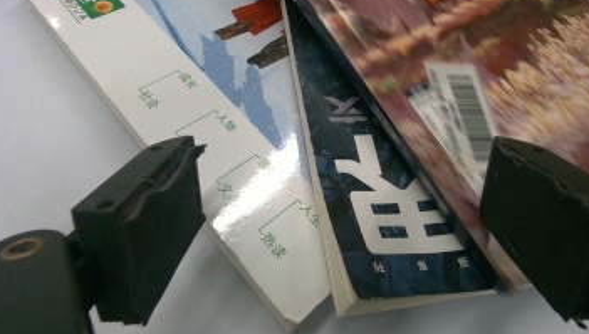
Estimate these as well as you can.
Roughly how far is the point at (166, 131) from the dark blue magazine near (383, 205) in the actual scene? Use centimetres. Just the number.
7.3
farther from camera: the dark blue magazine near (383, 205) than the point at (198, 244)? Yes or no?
No.
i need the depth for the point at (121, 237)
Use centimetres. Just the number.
6.4
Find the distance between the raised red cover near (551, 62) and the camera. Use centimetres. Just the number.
12.9
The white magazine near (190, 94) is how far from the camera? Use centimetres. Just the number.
12.9
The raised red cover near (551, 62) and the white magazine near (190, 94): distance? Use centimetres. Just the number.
13.4
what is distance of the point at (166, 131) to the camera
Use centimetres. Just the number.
12.1
